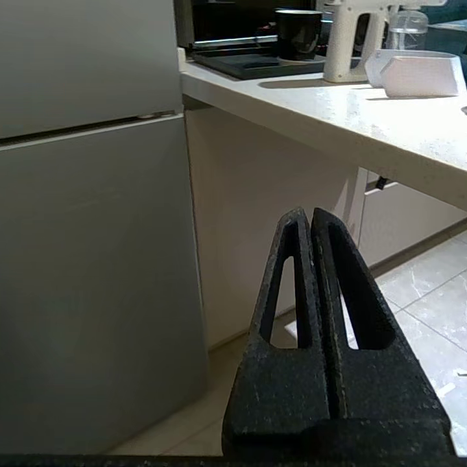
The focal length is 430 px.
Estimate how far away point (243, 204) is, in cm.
106.5
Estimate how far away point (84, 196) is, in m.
0.73
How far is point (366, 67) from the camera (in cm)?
71.6
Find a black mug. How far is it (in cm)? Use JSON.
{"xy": [296, 21], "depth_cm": 80.3}
